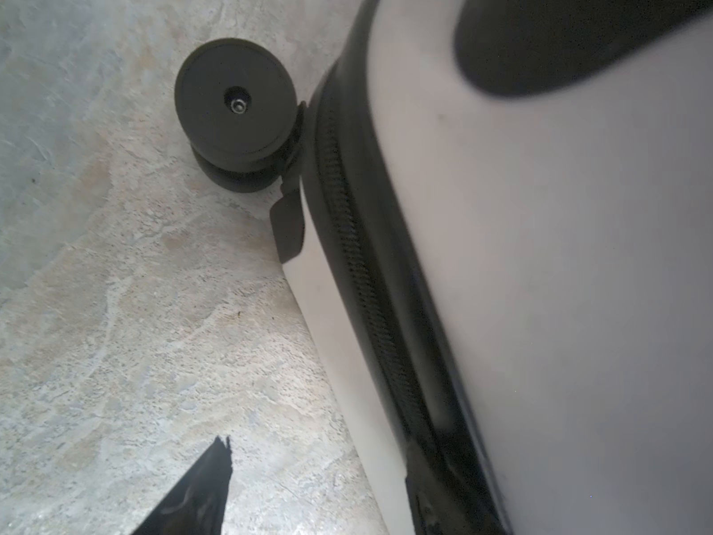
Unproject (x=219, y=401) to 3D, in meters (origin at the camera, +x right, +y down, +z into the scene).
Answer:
(-0.080, 0.073, 0.161)

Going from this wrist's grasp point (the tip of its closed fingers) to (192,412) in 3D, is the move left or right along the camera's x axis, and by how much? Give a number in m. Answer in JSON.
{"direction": "left", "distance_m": 0.079}

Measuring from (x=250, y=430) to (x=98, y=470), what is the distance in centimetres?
7.5

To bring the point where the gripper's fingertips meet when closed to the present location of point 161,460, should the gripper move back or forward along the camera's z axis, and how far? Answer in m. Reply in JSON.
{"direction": "forward", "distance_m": 0.052}

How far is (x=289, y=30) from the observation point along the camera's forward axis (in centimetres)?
21.5

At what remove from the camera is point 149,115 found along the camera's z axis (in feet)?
0.529

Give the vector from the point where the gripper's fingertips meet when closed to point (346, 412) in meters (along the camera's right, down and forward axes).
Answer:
(0.005, 0.028, 0.091)

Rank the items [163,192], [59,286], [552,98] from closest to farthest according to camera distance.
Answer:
[552,98], [59,286], [163,192]

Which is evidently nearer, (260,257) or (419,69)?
(419,69)

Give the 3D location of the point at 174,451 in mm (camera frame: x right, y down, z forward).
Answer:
(-99, 93, 146)

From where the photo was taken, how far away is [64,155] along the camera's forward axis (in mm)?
138

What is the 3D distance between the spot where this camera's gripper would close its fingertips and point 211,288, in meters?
0.115

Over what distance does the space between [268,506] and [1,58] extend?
0.262m

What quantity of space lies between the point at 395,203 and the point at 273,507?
0.188 metres

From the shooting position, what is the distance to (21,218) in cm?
12.5

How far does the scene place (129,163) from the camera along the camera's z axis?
0.153 meters

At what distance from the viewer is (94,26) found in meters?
0.153

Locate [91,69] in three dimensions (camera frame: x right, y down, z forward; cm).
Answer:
(-14.3, -10.0, 14.9)

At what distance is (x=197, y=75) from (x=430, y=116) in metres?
0.122

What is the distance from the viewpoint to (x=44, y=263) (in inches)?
5.03

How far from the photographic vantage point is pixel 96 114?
0.148m

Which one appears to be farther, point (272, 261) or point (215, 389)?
point (272, 261)

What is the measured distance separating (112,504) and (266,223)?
0.530 feet

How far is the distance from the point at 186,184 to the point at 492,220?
0.550ft

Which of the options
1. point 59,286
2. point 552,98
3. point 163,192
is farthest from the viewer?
point 163,192

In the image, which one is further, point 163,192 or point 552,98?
point 163,192

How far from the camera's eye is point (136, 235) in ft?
0.492
